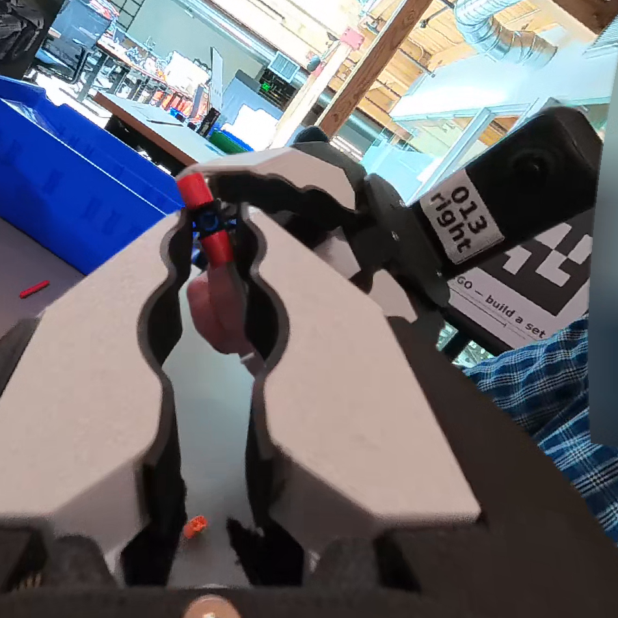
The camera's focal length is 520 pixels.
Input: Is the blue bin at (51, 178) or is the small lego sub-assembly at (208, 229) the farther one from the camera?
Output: It's the blue bin.
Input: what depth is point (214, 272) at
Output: 14.2 centimeters, roughly.
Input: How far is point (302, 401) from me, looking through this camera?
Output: 8.0 centimeters or so.
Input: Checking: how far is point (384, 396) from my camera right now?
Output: The camera is 8.3 centimeters from point (384, 396).
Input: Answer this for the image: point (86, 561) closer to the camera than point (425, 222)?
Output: Yep.
